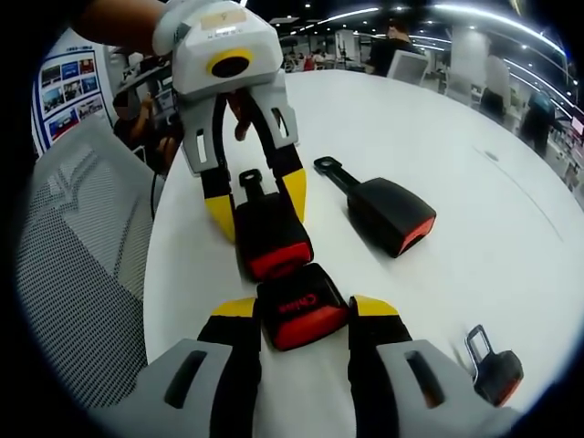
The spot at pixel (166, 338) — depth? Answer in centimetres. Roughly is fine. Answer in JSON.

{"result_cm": 10}

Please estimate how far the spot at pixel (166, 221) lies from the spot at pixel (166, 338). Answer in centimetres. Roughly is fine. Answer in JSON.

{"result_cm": 14}

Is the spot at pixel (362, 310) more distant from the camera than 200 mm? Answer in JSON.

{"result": false}

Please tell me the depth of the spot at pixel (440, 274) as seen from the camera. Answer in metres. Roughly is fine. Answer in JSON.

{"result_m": 0.12}

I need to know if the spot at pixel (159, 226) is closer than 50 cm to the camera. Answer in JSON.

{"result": true}

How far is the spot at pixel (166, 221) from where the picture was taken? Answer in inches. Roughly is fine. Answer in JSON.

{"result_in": 8}

